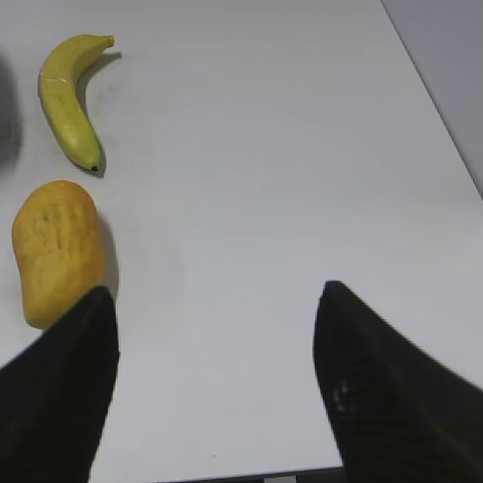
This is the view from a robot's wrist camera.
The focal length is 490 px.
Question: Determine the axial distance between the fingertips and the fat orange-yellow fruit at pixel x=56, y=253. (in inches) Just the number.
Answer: 7.7

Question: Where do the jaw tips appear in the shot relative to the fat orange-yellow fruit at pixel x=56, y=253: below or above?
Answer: below

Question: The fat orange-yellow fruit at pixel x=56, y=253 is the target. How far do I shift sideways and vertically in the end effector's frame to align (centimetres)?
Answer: 10.6 to the left / 8.2 down

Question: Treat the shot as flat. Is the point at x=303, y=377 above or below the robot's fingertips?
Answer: below

